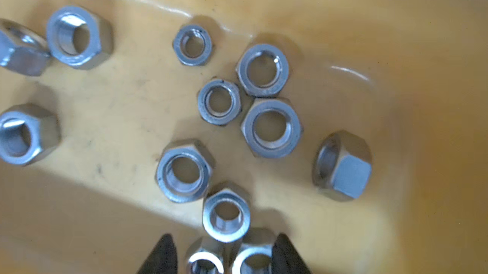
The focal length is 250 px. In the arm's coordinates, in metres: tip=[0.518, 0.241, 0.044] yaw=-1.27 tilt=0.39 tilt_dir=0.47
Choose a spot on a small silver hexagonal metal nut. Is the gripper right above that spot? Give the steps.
Small silver hexagonal metal nut: at (203, 260)
Going straight down, the gripper lands at: (224, 229)
Offset right in the image ≈ -0.011 m
Offset up in the image ≈ -0.019 m
Image right, in the arm's axes = (cos(yaw), sin(yaw)) = (cos(-1.27), sin(-1.27)) = (0.296, -0.955)
Image up, in the arm's axes = (-sin(yaw), cos(yaw)) = (0.955, 0.296)
Move = offset right × image right + offset up × image up = -0.011 × (0.296, -0.955) + (-0.019) × (0.955, 0.296) = (-0.021, 0.005) m
Target = tip + move = (0.518, 0.241) + (-0.021, 0.005) = (0.497, 0.246) m
Length of the move = √((-0.021)² + 0.005²) = 0.022 m
Lined up (within 0.02 m)? 0.022 ≥ 0.02, so no
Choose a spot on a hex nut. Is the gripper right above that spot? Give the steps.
Hex nut: at (9, 43)
Going straight down, the gripper lands at: (224, 229)
Offset right in the image ≈ -0.084 m
Offset up in the image ≈ 0.073 m
Image right, in the arm's axes = (cos(yaw), sin(yaw)) = (cos(-1.27), sin(-1.27)) = (0.296, -0.955)
Image up, in the arm's axes = (-sin(yaw), cos(yaw)) = (0.955, 0.296)
Move = offset right × image right + offset up × image up = -0.084 × (0.296, -0.955) + 0.073 × (0.955, 0.296) = (0.045, 0.102) m
Target = tip + move = (0.518, 0.241) + (0.045, 0.102) = (0.563, 0.343) m
Length of the move = √(0.045² + 0.102²) = 0.111 m
Lined up (within 0.02 m)? 0.111 ≥ 0.02, so no
